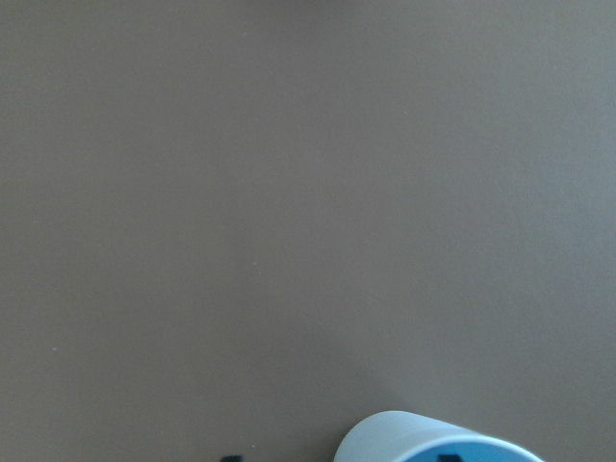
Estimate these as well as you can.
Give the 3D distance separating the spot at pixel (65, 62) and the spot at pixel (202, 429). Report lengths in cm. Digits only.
19.3
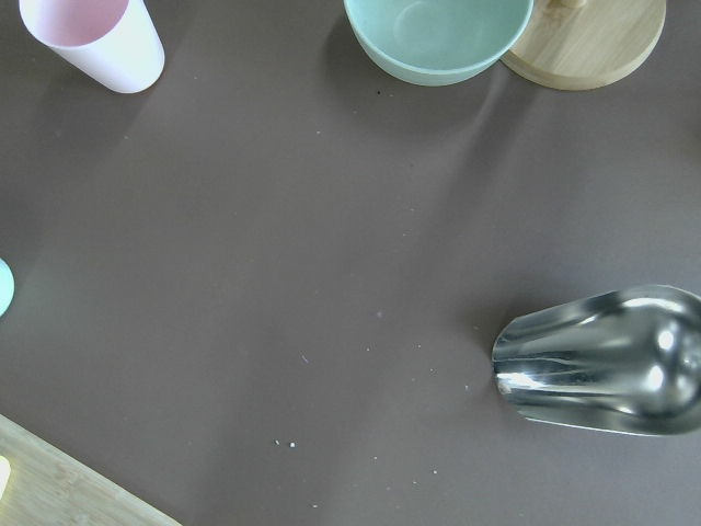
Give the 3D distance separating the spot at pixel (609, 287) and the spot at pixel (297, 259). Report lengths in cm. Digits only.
23.4
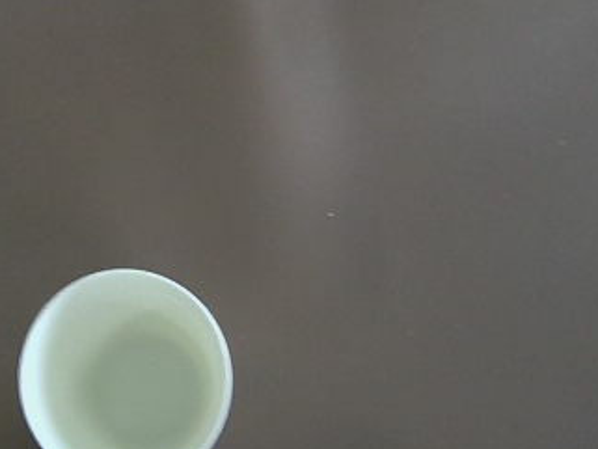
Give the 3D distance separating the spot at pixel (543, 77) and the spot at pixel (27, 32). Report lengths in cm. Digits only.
25.7
